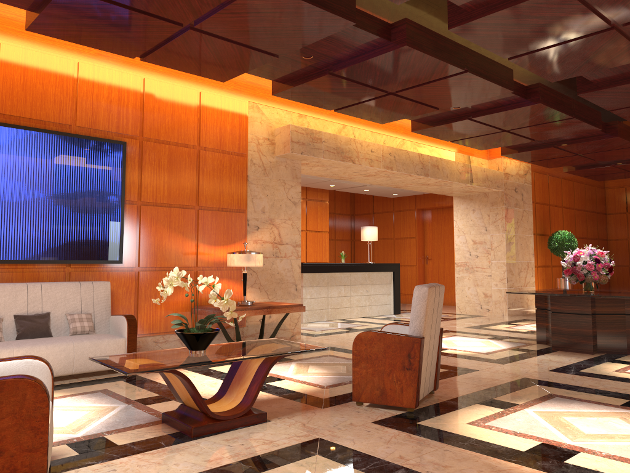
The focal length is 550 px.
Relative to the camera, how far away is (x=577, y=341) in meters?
6.96

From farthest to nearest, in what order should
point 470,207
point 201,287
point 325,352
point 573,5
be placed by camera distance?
point 470,207 → point 325,352 → point 573,5 → point 201,287

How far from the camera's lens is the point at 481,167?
1148 cm

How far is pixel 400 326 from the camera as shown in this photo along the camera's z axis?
4.84 m

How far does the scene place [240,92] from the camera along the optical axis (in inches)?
308

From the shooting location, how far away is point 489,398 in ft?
15.1

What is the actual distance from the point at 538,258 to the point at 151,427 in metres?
11.9

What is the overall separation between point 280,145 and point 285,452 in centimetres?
542

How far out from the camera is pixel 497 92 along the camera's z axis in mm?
6885

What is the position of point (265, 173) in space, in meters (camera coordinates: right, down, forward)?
(-0.73, -0.61, 8.04)

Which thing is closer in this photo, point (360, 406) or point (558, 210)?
point (360, 406)

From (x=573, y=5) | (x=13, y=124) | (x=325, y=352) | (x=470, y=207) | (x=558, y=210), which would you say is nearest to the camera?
(x=573, y=5)

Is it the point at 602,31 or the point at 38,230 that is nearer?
the point at 602,31

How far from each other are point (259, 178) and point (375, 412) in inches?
177

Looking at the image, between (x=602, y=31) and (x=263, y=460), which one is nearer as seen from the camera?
(x=263, y=460)

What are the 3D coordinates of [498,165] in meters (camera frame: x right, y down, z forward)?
(4.10, -1.09, 12.20)

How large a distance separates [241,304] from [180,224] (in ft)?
4.27

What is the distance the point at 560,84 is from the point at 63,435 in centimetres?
890

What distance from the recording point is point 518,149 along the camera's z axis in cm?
1060

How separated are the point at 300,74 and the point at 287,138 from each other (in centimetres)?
159

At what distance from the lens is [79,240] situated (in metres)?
6.08

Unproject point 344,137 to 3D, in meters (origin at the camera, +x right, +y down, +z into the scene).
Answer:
(0.47, -1.23, 8.71)

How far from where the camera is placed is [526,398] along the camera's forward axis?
4.60m
